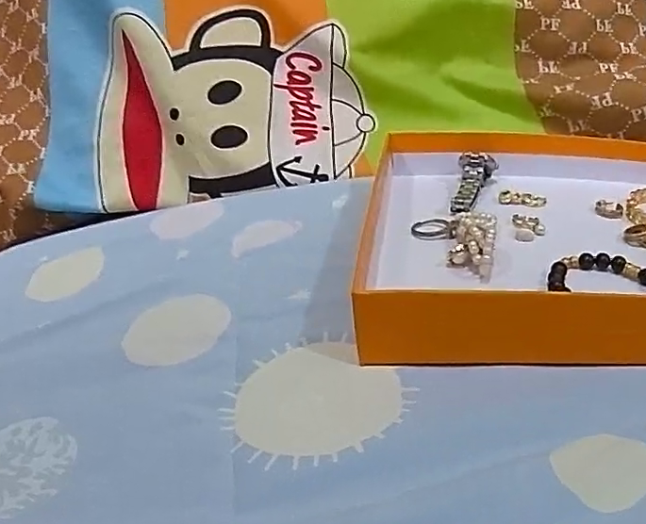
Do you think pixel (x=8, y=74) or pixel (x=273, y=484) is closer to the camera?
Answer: Pixel (x=273, y=484)
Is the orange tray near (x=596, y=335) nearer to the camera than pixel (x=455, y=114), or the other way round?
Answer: The orange tray near (x=596, y=335)
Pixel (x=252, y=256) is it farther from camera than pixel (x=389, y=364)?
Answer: Yep
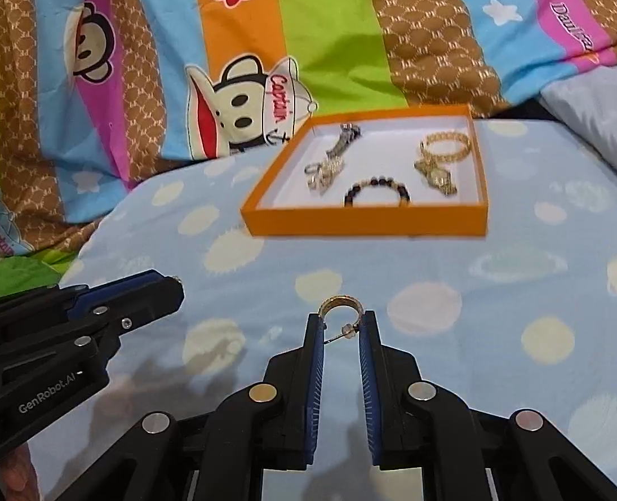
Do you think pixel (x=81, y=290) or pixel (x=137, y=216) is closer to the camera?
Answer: Pixel (x=81, y=290)
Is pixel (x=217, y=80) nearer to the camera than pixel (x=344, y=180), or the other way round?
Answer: Pixel (x=344, y=180)
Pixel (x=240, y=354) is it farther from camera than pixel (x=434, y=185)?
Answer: Nope
